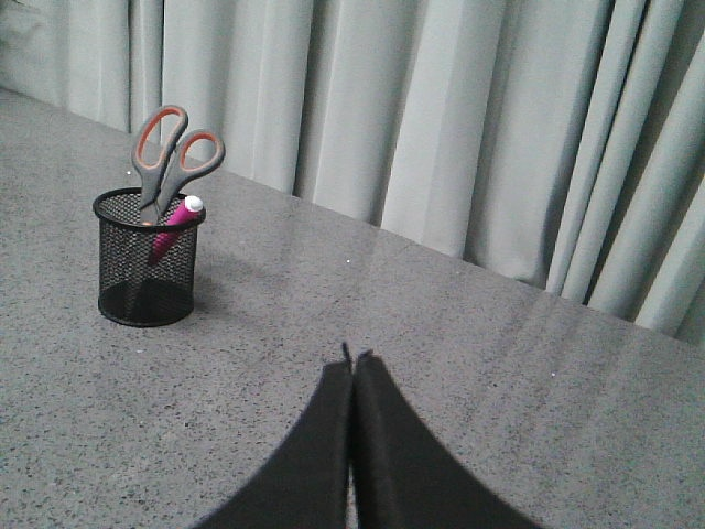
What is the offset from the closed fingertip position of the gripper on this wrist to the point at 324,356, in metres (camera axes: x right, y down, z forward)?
(-0.029, 0.060, 0.362)

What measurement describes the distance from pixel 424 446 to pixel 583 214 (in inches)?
26.77

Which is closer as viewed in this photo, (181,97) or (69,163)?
(69,163)

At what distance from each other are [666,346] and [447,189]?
0.324 meters

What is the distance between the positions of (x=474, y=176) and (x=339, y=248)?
0.212 m

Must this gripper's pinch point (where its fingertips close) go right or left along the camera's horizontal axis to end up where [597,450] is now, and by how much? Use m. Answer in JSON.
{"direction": "right", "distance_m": 0.194}

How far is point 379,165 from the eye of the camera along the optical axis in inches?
31.28

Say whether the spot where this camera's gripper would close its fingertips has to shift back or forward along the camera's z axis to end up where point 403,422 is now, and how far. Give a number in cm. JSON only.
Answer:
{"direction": "back", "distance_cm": 3.2}

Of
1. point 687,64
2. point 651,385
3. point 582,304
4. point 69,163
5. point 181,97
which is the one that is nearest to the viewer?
point 651,385

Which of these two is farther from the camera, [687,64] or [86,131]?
[86,131]

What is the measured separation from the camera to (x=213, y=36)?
0.833 meters

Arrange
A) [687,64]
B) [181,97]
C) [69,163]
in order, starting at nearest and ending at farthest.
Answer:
[687,64], [69,163], [181,97]

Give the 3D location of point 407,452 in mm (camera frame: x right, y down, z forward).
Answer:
(7, 28, 77)

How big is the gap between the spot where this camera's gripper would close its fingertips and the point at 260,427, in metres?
0.294

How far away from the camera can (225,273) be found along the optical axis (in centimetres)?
57.8

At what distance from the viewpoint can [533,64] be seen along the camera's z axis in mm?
683

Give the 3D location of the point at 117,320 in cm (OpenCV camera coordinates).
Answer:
(-20.5, 5.7, 46.5)

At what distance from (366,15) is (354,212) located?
27.0 cm

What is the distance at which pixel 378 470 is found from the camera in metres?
0.073

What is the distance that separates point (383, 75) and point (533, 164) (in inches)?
9.29

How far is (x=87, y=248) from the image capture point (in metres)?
0.568

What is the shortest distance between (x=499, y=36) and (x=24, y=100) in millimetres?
868

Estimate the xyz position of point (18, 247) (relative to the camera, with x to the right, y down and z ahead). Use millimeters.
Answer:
(-338, -6, 543)

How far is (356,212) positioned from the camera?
0.815 meters

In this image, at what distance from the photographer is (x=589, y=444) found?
443mm

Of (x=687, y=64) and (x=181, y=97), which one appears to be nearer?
(x=687, y=64)

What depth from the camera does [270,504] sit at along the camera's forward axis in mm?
65
